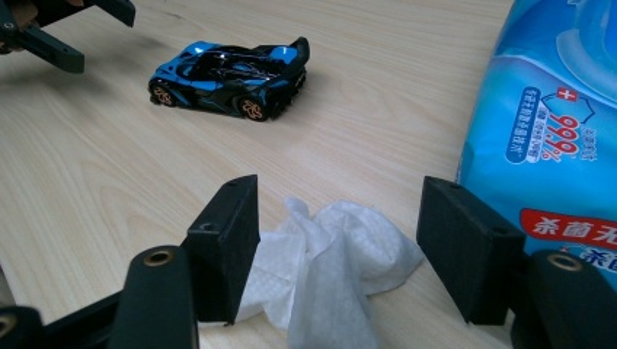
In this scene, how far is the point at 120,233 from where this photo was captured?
0.626 ft

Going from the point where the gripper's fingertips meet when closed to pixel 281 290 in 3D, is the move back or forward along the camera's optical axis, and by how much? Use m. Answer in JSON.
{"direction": "forward", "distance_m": 0.034}

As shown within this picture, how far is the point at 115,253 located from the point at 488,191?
193mm

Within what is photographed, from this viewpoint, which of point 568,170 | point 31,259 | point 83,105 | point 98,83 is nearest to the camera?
point 568,170

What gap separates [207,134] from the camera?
0.787ft

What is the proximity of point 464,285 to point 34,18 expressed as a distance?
1.170 ft

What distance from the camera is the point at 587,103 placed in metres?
0.119

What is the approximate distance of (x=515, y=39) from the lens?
154mm

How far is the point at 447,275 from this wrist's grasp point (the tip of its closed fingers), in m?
0.044

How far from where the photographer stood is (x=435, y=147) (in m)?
0.199

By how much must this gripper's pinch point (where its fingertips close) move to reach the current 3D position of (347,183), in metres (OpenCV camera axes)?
(0.015, -0.003, 0.078)

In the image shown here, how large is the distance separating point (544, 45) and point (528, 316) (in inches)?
5.25

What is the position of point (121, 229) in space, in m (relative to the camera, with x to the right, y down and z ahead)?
(-0.114, 0.033, 0.193)

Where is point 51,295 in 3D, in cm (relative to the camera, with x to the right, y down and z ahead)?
(-13.8, 6.5, 17.0)

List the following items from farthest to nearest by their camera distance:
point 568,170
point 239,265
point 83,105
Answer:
point 83,105
point 568,170
point 239,265

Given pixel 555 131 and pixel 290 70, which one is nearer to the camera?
pixel 555 131

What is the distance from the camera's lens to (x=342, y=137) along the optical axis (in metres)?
0.217

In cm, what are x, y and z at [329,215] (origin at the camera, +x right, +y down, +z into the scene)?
(1.1, 2.0, 15.5)

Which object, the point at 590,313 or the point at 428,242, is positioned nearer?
the point at 590,313

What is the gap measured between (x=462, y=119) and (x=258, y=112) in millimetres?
142

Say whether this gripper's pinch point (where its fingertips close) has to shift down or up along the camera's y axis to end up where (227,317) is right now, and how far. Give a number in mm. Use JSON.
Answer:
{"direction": "down", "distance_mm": 26}

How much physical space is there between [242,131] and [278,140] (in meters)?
0.032

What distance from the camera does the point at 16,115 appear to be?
0.986 feet

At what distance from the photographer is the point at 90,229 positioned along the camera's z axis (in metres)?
0.196

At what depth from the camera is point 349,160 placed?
7.95 inches

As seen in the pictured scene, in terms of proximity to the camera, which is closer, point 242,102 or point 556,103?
point 556,103

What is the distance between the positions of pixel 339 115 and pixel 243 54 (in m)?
0.095
